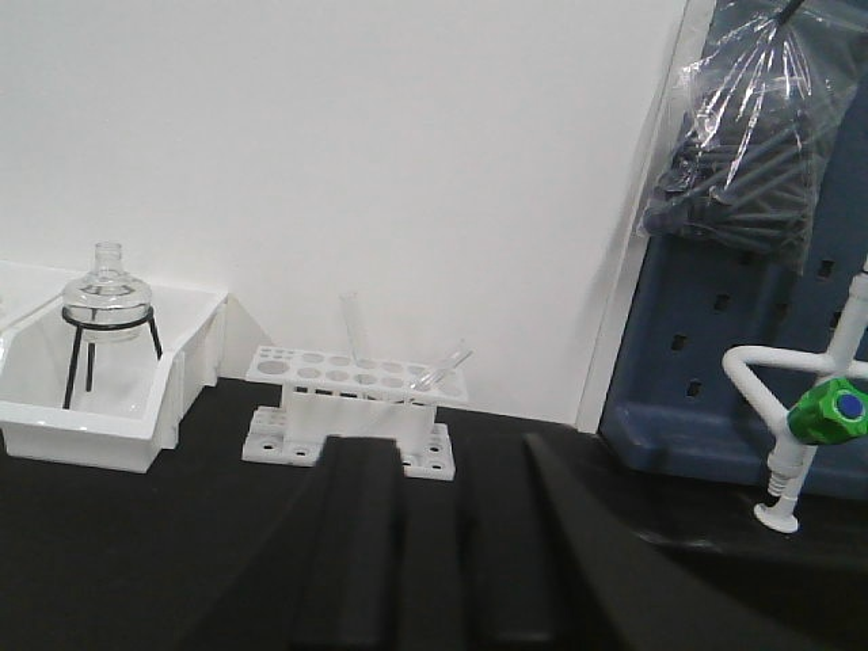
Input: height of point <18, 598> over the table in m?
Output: 0.000 m.
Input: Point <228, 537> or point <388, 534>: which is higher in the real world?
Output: Point <388, 534>.
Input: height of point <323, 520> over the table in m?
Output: 0.355 m.
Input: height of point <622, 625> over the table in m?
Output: 0.365 m.
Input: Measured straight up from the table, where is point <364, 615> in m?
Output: 0.358 m.
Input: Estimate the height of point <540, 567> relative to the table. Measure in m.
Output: 0.358 m.
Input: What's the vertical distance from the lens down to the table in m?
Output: 0.414 m.
